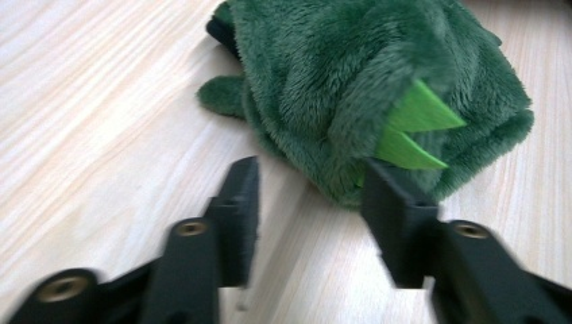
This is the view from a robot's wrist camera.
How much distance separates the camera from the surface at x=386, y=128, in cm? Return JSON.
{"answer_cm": 9.6}
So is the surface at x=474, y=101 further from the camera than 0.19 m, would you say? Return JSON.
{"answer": false}
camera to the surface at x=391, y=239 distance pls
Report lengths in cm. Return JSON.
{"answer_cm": 7.9}
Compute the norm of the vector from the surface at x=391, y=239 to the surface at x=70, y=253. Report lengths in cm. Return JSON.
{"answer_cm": 13.8}
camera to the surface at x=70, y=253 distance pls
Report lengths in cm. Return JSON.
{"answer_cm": 13.2}
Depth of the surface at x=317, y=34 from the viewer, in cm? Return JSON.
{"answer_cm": 12.6}
